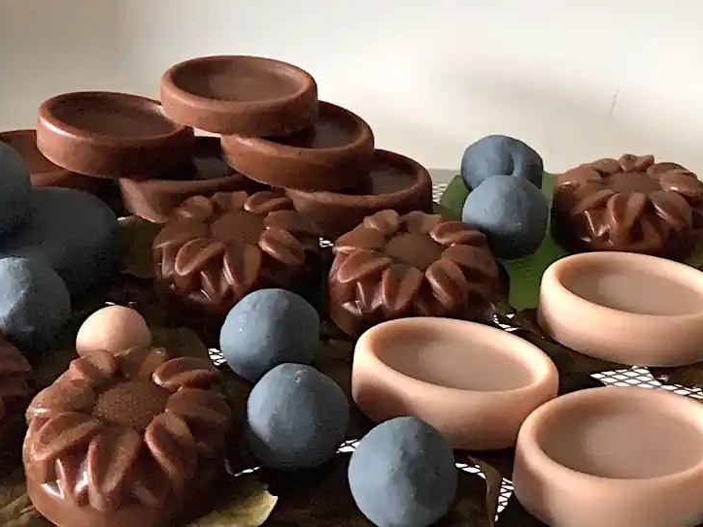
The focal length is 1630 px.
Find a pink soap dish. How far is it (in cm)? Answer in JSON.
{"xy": [451, 378], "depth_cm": 61.1}
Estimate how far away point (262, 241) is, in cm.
66.5
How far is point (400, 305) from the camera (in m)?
0.644
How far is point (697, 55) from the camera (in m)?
0.834
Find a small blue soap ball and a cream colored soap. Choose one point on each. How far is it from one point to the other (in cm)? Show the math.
Small blue soap ball: at (295, 417), depth ≈ 57.6 cm
Cream colored soap: at (113, 330), depth ≈ 62.2 cm
Difference across the image ≈ 7.7 cm
Depth difference = 62.2 − 57.6 = 4.6 cm
Distance = √(difference across the image² + depth difference²) = √(7.7² + 4.6²) = 9.0 cm
